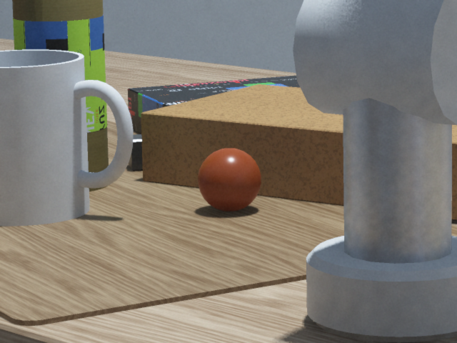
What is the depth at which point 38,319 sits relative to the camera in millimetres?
911

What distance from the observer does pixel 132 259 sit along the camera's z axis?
3.372 feet

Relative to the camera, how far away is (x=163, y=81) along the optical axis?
5.640 feet

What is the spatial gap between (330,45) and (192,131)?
0.357 metres

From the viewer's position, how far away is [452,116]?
2.805 feet

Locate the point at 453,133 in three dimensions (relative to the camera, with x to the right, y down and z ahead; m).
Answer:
(0.139, -0.023, 1.127)

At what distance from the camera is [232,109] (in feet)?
4.057

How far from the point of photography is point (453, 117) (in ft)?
2.809

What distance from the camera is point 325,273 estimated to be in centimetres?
87.7

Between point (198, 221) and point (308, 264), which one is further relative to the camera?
point (198, 221)

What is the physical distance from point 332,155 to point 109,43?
3.472m

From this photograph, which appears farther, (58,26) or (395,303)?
(58,26)

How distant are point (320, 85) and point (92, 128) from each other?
36.0cm

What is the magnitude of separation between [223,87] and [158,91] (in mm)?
52

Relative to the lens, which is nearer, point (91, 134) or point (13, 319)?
point (13, 319)

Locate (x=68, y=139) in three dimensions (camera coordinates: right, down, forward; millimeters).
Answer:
(-99, -20, 1123)

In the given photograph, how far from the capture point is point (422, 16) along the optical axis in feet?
2.751
